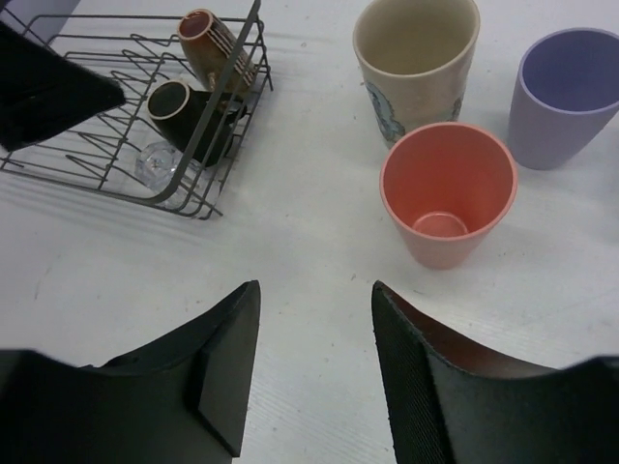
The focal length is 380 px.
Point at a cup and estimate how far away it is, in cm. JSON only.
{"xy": [413, 45], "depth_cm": 33.1}
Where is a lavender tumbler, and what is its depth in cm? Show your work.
Pixel: (566, 94)
Endpoints: (560, 165), (570, 29)
Span in pixels = √((570 − 560)² + (165 − 29)²) = 136 px
Physical span ≈ 10.8 cm
Depth = focal length × physical span ÷ span in pixels = 380 × 10.8 ÷ 136 = 30.2 cm
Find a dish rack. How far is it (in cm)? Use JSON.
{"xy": [91, 157], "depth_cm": 51.7}
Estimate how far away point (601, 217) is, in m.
0.329
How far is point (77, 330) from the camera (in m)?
0.434
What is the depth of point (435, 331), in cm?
9.6
